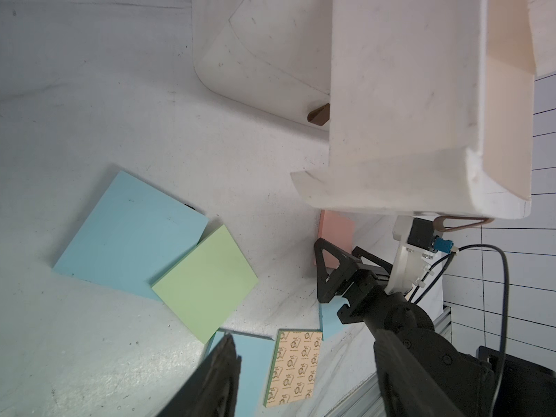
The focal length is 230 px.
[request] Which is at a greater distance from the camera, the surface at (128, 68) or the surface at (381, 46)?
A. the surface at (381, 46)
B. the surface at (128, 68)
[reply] B.
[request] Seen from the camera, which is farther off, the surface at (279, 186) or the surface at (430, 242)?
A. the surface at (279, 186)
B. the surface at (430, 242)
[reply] A.
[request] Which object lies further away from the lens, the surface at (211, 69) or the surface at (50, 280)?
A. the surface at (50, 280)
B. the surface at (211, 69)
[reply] B.
